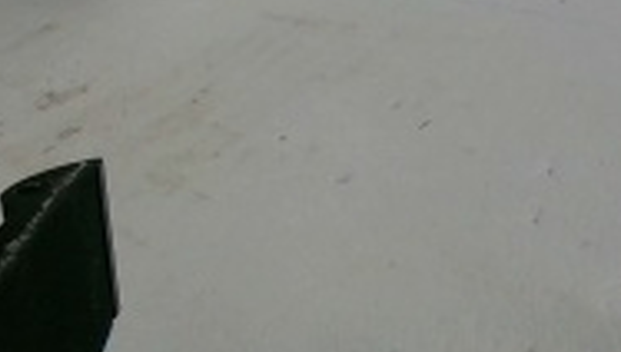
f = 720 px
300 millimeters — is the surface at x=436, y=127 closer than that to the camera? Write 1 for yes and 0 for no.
1
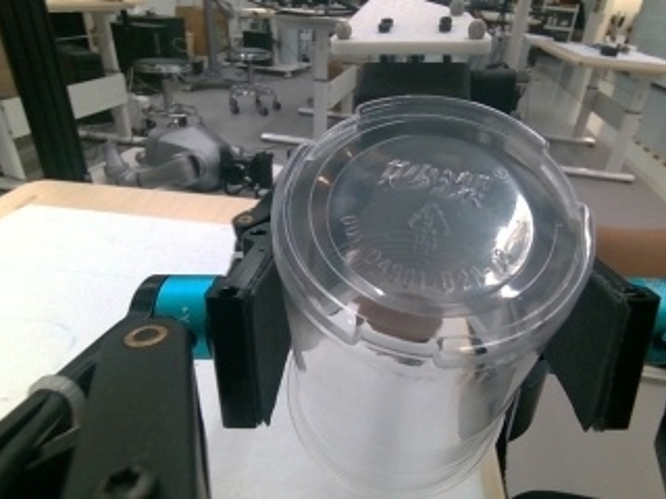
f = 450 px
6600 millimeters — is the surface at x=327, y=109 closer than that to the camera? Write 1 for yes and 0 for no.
1
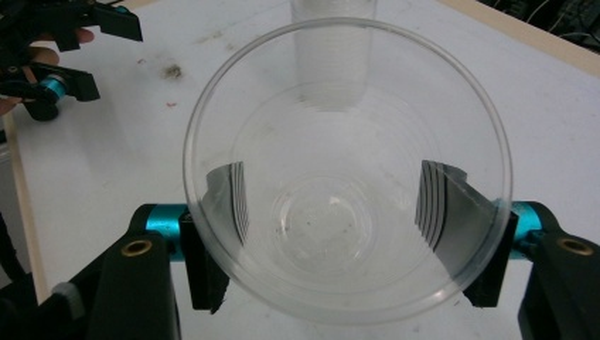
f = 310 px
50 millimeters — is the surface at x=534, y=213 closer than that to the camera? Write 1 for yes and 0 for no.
0
